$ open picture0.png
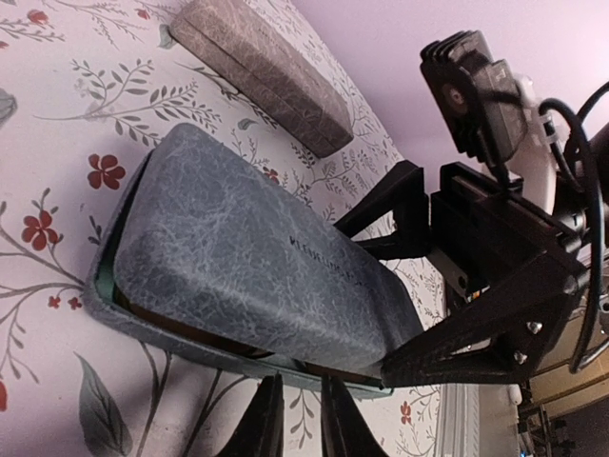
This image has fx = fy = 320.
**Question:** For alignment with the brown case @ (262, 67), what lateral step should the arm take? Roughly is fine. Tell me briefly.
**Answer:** About 0.03 metres to the left, I think.

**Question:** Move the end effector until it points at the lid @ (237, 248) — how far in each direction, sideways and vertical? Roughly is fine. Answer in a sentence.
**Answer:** The move is 0.02 metres to the left and 0.05 metres up.

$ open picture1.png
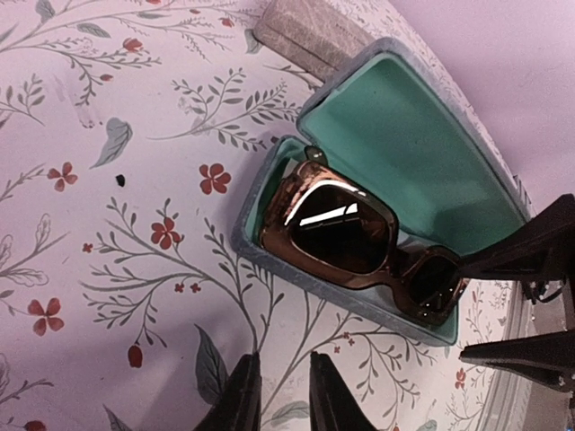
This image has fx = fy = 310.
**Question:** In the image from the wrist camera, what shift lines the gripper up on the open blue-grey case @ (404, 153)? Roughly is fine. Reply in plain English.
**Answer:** 0.06 metres to the right and 0.05 metres up in the tool frame.

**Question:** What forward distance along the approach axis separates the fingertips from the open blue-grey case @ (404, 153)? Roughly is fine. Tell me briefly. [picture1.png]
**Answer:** Around 0.09 metres to go.

